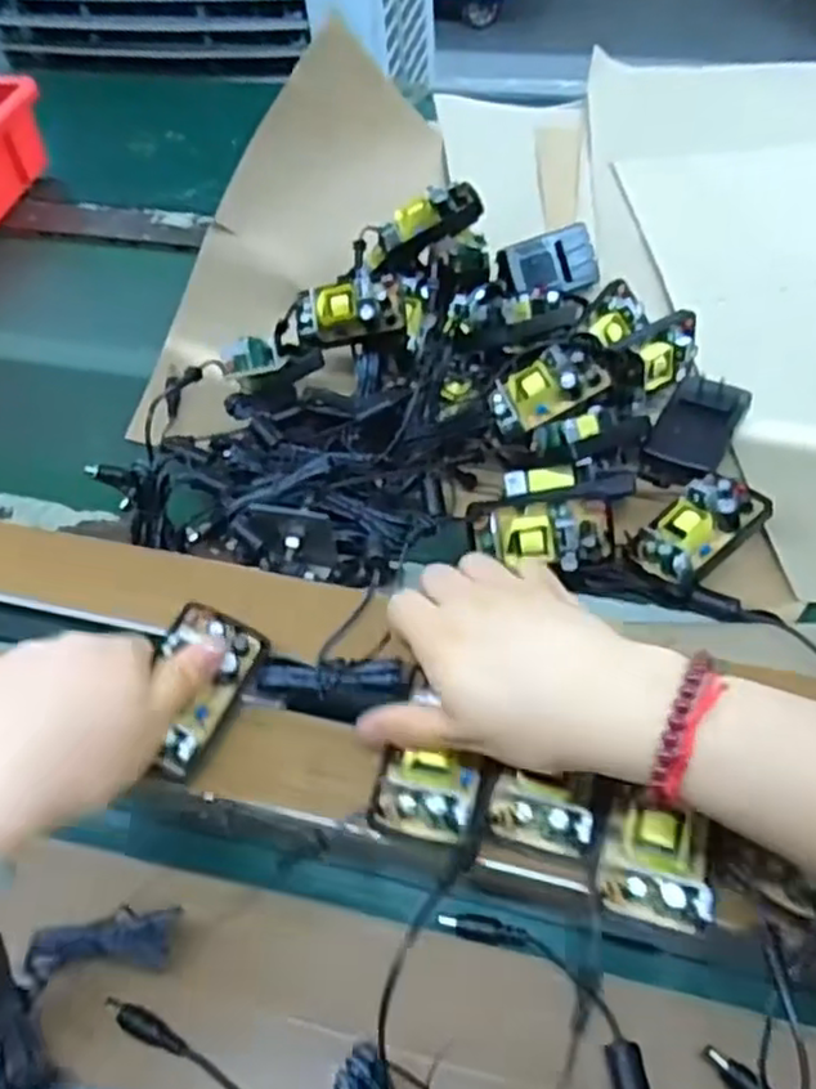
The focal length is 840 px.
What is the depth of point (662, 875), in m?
0.331
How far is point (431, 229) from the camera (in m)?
0.627
